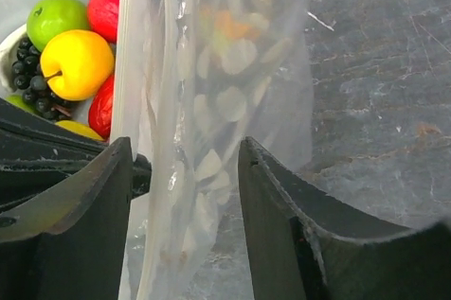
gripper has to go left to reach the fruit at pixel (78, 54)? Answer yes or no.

yes

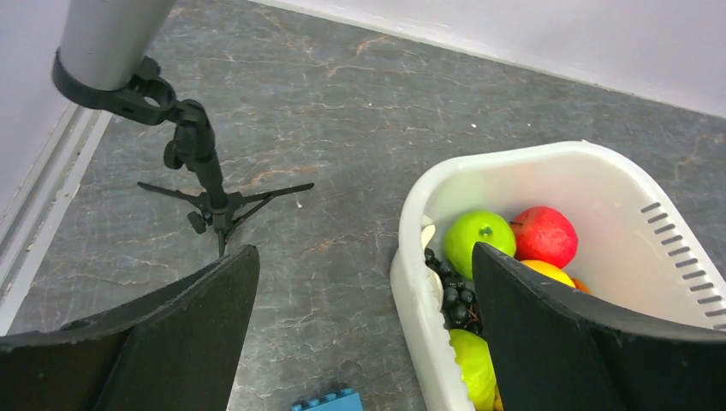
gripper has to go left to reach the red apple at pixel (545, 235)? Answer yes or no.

no

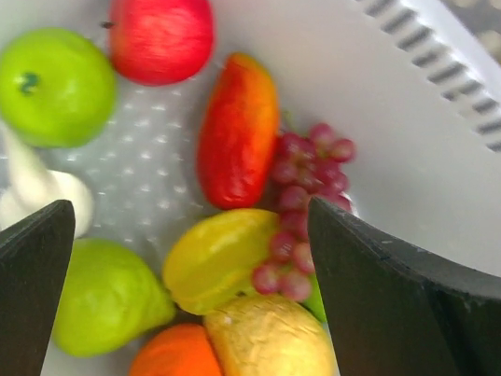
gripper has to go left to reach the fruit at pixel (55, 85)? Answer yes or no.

yes

